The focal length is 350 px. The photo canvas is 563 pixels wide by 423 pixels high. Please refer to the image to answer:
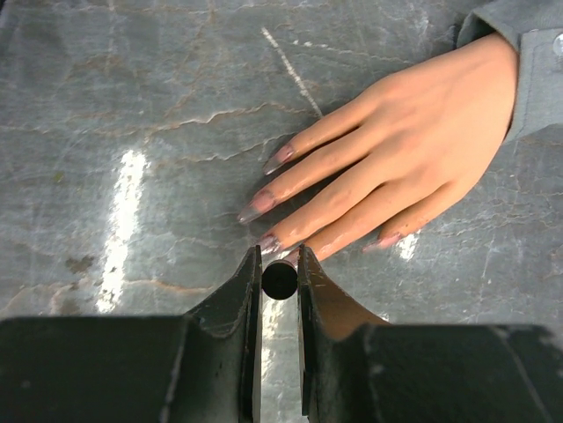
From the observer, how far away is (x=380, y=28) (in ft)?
0.667

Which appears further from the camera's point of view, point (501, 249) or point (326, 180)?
point (501, 249)

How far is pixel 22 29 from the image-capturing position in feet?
0.531

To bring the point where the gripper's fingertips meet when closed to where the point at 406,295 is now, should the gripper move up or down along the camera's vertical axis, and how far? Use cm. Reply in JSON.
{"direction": "down", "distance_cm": 3.8}

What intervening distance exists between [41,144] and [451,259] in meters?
0.255

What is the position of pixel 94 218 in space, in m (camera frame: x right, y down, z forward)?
(-0.101, 0.003, 0.180)

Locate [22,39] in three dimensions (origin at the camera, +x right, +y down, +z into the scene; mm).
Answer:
(-125, -82, 162)

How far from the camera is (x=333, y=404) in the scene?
3.0cm

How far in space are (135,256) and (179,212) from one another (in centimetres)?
3.4

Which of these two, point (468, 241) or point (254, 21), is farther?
point (468, 241)

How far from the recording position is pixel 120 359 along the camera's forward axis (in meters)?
0.032

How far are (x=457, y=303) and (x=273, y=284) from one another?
0.194 metres

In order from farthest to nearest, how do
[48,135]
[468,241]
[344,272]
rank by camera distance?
[468,241] > [344,272] > [48,135]

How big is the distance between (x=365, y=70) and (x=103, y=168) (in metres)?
0.157

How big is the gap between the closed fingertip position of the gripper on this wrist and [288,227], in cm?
3.6

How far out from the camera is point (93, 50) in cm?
17.0

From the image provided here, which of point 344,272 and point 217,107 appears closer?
point 217,107

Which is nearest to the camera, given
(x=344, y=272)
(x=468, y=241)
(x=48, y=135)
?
(x=48, y=135)

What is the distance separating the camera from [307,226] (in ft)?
0.604

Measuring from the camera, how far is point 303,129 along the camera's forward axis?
0.200 meters

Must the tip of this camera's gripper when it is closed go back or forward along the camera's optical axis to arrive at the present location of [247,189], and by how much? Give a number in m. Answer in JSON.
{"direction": "forward", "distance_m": 0.048}

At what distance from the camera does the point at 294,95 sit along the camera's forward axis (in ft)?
0.645

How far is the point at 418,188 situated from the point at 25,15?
214 mm

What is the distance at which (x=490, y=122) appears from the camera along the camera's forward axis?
0.190 m

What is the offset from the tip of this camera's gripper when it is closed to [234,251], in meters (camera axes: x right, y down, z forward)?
(-0.029, 0.004, 0.051)

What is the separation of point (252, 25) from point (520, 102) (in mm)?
154

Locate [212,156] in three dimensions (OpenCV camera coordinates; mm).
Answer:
(-41, -31, 190)
